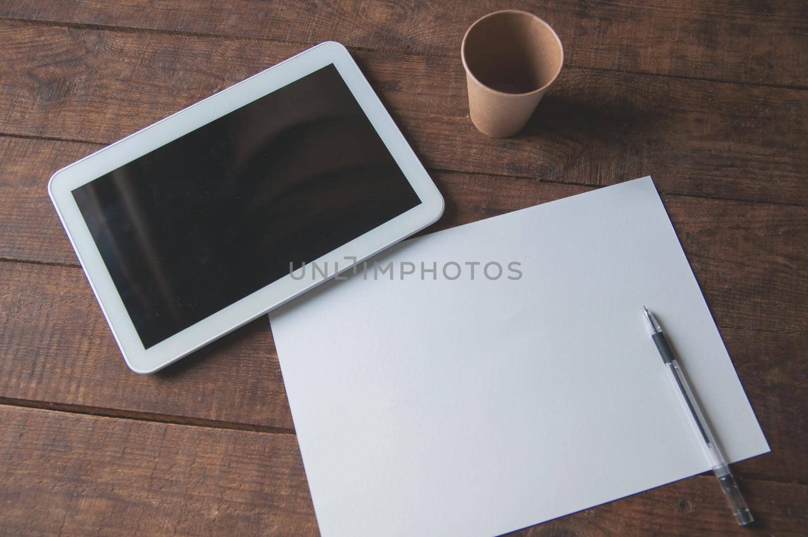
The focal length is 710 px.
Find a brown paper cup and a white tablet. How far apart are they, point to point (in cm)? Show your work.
Brown paper cup: pixel (509, 69), depth: about 52.5 cm
White tablet: pixel (242, 204), depth: about 51.8 cm
Offset in the image plane: about 22.0 cm
Depth offset = 52.5 - 51.8 = 0.7 cm
Distance = sqrt(offset in the image plane^2 + depth offset^2) = sqrt(22.0^2 + 0.7^2) = 22.0 cm
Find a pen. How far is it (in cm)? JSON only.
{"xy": [701, 424], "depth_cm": 47.7}
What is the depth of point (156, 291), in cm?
50.4
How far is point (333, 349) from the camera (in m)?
0.51
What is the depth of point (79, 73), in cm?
57.6
